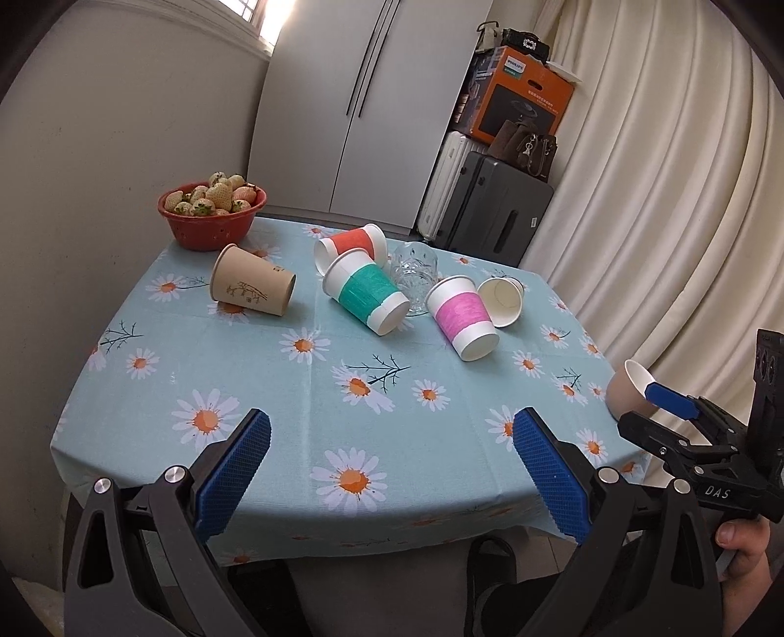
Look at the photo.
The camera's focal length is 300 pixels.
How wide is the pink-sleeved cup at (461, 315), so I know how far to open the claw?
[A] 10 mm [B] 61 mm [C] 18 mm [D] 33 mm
[B]
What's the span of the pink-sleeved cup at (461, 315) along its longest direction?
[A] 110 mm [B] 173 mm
[A]
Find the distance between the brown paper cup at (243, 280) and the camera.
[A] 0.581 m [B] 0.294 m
[B]
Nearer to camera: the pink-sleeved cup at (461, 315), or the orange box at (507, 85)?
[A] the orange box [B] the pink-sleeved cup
[B]
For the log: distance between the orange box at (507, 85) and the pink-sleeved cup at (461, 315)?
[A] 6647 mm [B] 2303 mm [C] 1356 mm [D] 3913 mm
[C]
